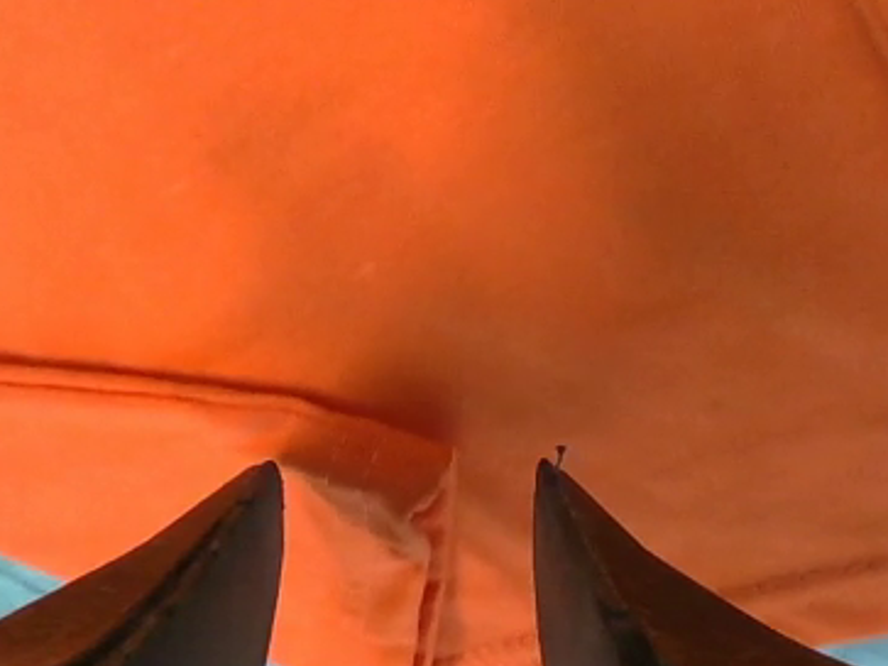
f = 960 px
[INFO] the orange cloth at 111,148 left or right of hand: Left.
